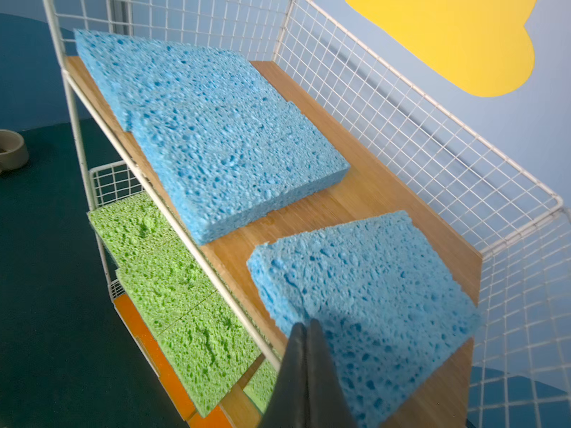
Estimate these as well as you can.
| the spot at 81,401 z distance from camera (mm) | 380 |
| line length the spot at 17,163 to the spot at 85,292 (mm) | 292 |
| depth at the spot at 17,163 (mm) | 505 |
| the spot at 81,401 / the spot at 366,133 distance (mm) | 552 |
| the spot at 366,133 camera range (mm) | 358 |
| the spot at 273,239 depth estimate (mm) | 137 |
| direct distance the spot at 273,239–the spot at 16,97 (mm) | 762 |
